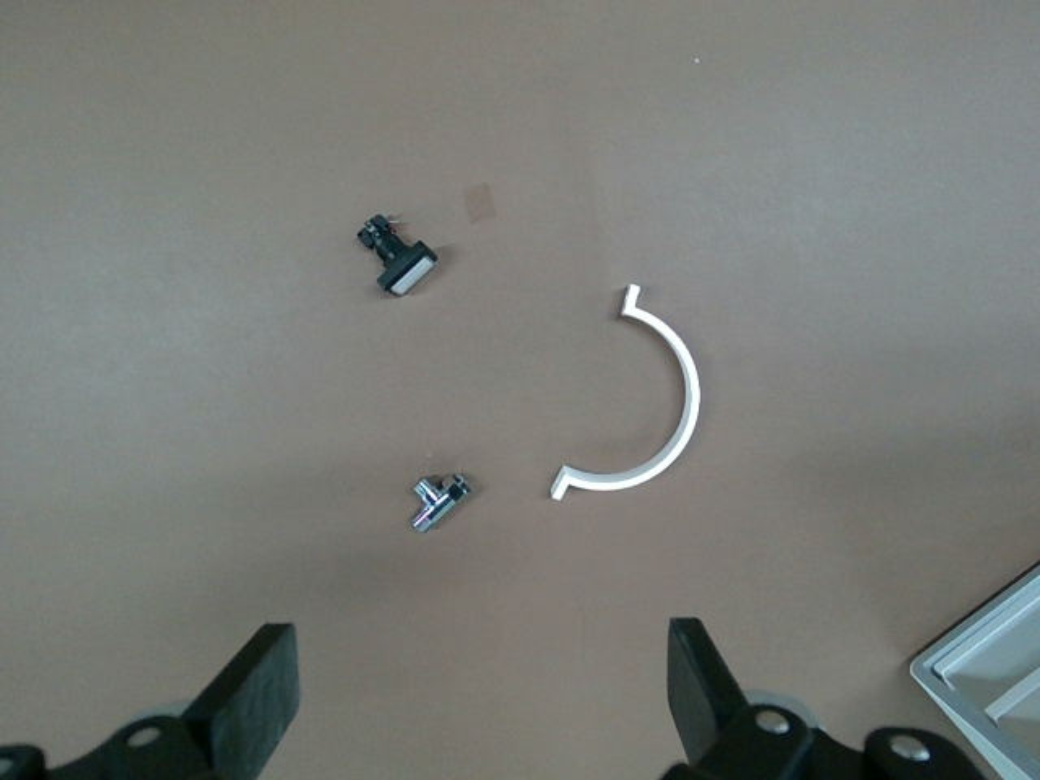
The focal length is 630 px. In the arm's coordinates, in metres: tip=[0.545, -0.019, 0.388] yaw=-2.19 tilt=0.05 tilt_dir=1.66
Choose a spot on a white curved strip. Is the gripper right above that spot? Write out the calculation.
White curved strip: pixel (572, 478)
Going straight down, the gripper lands at: (531, 413)
Gap right in the image ≈ 0.035 m
Gap up in the image ≈ -0.055 m
Image right, in the arm's axes = (cos(yaw), sin(yaw)) = (cos(-2.19), sin(-2.19)) = (-0.580, -0.814)
Image up, in the arm's axes = (-sin(yaw), cos(yaw)) = (0.814, -0.580)
Move = gap right × image right + gap up × image up = 0.035 × (-0.580, -0.814) + (-0.055) × (0.814, -0.580) = (-0.065, 0.003) m
New position = tip + move = (0.545, -0.019) + (-0.065, 0.003) = (0.480, -0.016) m
Distance to move = √((-0.065)² + 0.003²) = 0.065 m
Lined up (within 0.02 m)? 0.065 ≥ 0.02, so no
